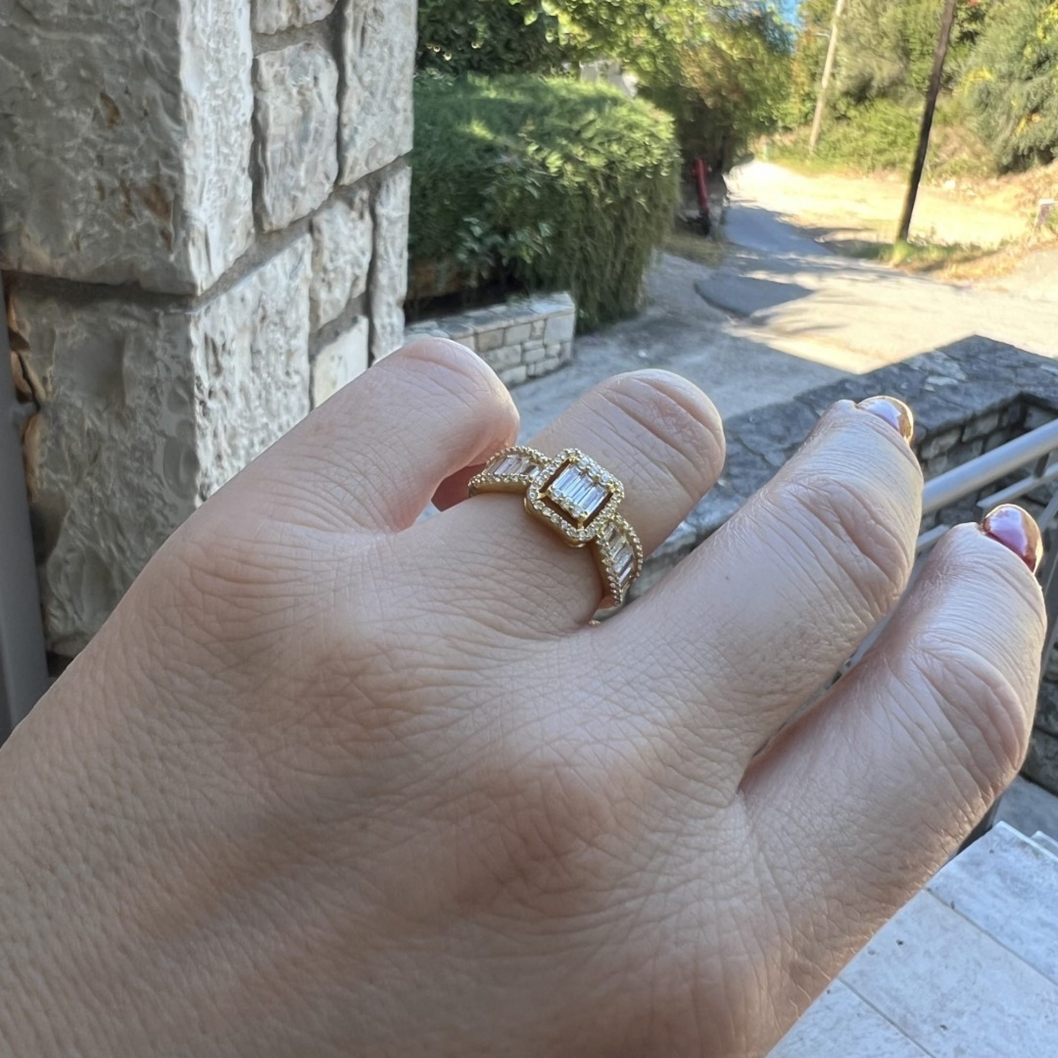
The square ring setting is at a depth of 181mm.
The gold ring at (571, 508) is at a depth of 180mm.
The spot at (850, 690) is at a depth of 180mm.
